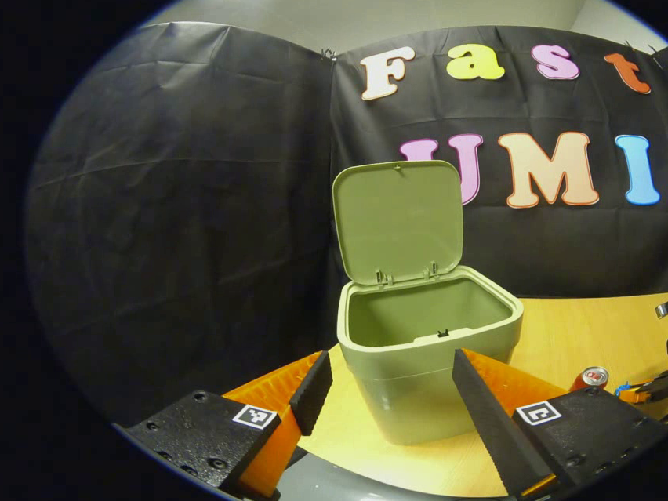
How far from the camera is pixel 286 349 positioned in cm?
81.9

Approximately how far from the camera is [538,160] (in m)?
0.54

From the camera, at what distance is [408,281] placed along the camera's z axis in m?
0.35

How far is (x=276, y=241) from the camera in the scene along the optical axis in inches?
31.40

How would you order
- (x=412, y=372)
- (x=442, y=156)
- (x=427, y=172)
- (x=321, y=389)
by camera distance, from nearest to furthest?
(x=321, y=389), (x=412, y=372), (x=427, y=172), (x=442, y=156)

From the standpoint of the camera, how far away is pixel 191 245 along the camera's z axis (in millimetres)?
567

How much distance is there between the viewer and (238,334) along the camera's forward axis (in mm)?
675

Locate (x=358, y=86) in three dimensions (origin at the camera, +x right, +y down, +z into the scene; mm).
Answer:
(56, -787, 838)

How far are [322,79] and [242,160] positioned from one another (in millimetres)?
607

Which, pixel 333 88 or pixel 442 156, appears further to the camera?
pixel 333 88

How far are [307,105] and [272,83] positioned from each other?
0.20 metres

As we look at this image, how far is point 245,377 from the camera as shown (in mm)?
668

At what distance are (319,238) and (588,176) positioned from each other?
1.02m

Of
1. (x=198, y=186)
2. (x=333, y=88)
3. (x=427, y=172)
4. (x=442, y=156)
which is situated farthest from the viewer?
(x=333, y=88)

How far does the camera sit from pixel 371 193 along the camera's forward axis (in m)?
0.31

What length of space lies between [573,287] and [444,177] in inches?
29.27

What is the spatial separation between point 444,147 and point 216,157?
0.72 m

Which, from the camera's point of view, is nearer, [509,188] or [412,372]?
[412,372]

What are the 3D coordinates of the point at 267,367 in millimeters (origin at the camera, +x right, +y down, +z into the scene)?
(-250, 446, 746)

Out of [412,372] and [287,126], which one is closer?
[412,372]

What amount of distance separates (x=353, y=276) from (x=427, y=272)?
0.11 metres

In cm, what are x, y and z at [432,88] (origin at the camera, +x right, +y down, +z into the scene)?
(31.9, -68.5, 67.5)

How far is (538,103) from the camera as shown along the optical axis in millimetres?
471
